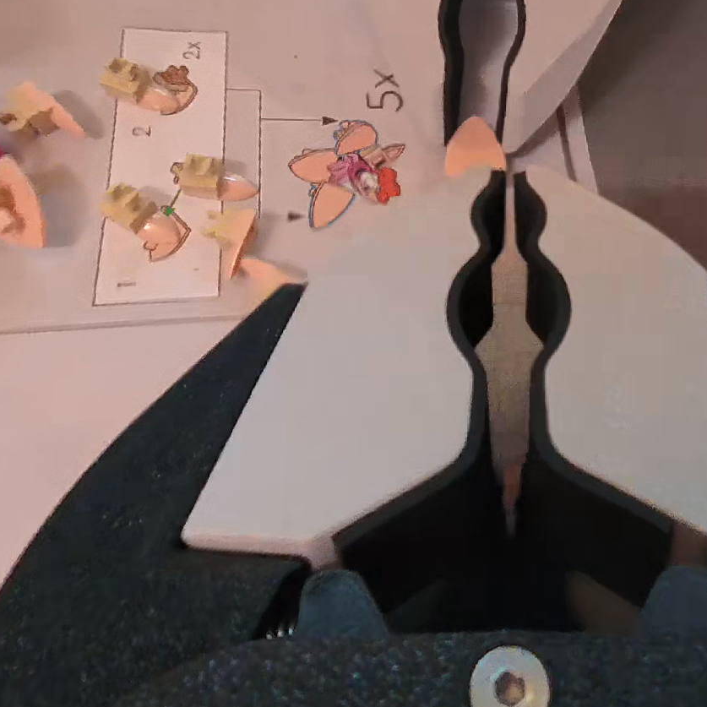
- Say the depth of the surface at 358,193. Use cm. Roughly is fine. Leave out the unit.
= 17
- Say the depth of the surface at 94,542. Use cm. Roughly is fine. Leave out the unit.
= 8
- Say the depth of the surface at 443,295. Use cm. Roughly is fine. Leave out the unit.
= 9
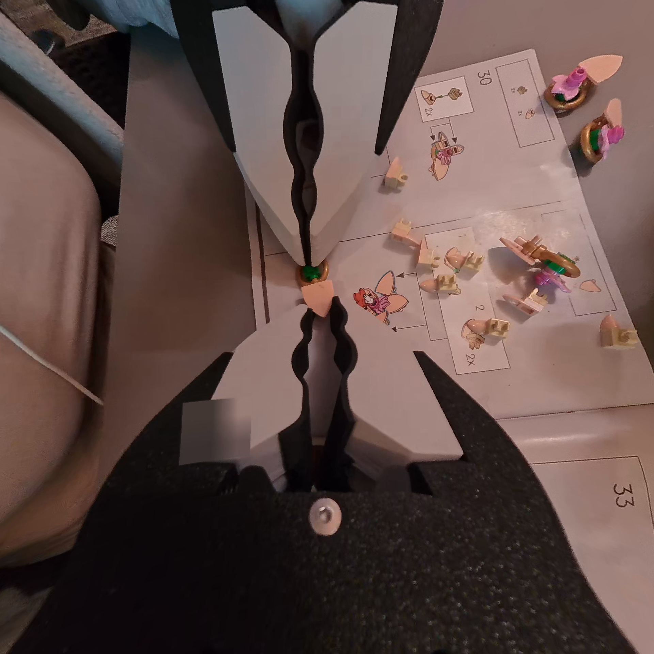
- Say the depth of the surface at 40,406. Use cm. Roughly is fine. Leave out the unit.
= 13
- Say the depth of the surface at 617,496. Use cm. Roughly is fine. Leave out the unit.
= 11
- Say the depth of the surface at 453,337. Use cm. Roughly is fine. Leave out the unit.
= 14
